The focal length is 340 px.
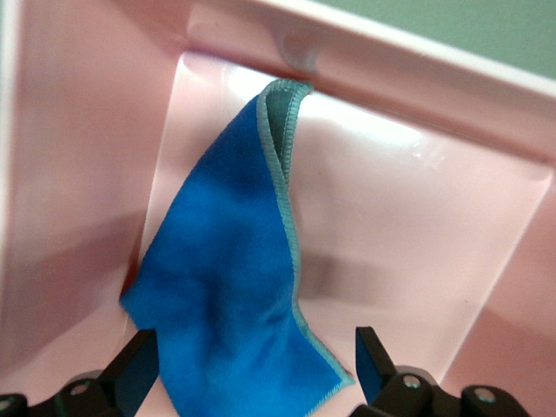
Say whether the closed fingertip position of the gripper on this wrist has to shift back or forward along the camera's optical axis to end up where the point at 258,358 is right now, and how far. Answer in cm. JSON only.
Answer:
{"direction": "forward", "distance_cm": 3.3}

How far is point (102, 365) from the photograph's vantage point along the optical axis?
0.221 meters

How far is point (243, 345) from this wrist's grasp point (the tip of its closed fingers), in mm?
36

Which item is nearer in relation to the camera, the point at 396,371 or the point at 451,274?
the point at 396,371

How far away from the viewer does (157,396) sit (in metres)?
0.249

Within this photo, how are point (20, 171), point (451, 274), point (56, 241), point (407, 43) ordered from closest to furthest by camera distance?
point (407, 43) < point (20, 171) < point (56, 241) < point (451, 274)

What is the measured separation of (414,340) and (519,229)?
9.4cm

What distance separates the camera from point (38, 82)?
0.103 meters

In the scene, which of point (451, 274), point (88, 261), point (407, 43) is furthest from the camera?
point (451, 274)

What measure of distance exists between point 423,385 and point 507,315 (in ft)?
0.413

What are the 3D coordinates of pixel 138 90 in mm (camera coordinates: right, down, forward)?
(-67, -56, 157)

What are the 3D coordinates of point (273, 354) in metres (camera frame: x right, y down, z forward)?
(-0.004, 0.087, 0.201)

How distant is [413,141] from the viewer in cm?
18.5

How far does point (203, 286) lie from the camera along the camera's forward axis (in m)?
0.198

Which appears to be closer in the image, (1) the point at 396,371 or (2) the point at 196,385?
(1) the point at 396,371

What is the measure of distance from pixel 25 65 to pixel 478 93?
0.138 m

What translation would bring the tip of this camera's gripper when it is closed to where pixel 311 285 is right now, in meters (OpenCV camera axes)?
(0.031, -0.012, 0.051)

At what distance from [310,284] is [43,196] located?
0.492 feet

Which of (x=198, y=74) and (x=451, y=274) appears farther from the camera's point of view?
(x=451, y=274)

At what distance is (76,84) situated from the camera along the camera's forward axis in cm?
11.8

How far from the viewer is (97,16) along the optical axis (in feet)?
0.383

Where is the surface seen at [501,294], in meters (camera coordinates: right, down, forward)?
(0.132, 0.050, 0.199)

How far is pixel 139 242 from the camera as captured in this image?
0.702ft

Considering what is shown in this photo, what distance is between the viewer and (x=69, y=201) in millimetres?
135

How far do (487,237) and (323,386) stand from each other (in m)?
0.138

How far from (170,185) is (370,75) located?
0.131 metres

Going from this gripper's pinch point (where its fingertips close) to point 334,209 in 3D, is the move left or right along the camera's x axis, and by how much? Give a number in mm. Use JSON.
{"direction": "right", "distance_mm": 43}
